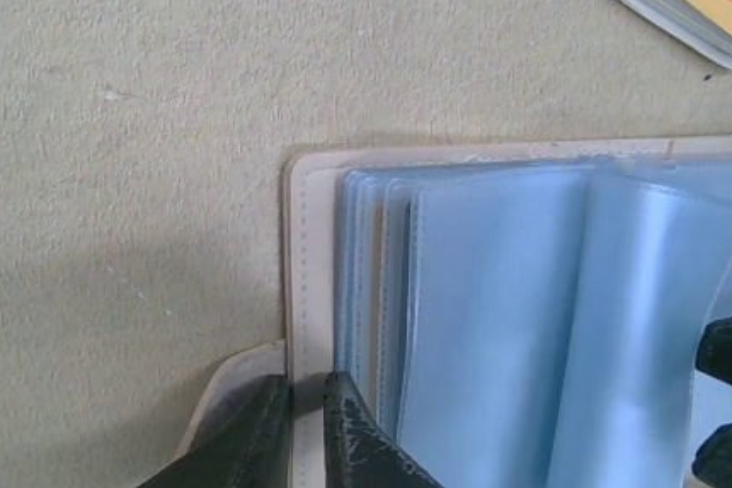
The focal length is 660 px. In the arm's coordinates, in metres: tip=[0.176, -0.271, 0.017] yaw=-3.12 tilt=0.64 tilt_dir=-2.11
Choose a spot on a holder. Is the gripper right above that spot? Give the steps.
Holder: at (298, 288)
Going straight down, the gripper lands at: (304, 384)
Gap right in the image ≈ -0.002 m
Gap up in the image ≈ 0.022 m
Image right, in the arm's axes = (cos(yaw), sin(yaw)) = (cos(-3.12), sin(-3.12)) = (-1.000, -0.022)
Image up, in the arm's axes = (-sin(yaw), cos(yaw)) = (0.022, -1.000)
Move = gap right × image right + gap up × image up = -0.002 × (-1.000, -0.022) + 0.022 × (0.022, -1.000) = (0.002, -0.022) m
Goal = tip + move = (0.176, -0.271) + (0.002, -0.022) = (0.178, -0.293) m
Distance to move = √(0.002² + (-0.022)²) = 0.022 m
Lined up (within 0.02 m)? 0.022 ≥ 0.02, so no
